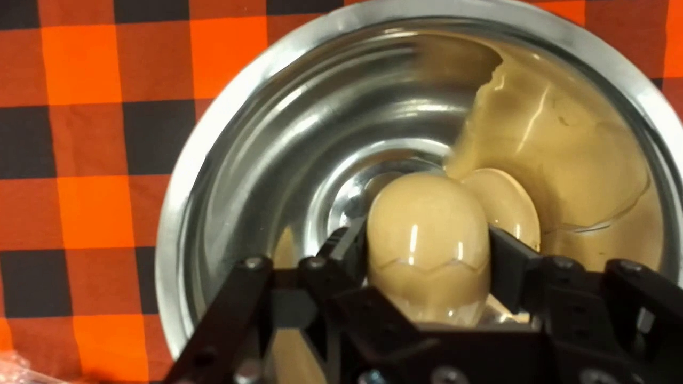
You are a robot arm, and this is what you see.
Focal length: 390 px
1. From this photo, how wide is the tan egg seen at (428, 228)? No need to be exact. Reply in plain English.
4 centimetres wide.
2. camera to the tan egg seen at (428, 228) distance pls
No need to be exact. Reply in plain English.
I'd estimate 14 centimetres.
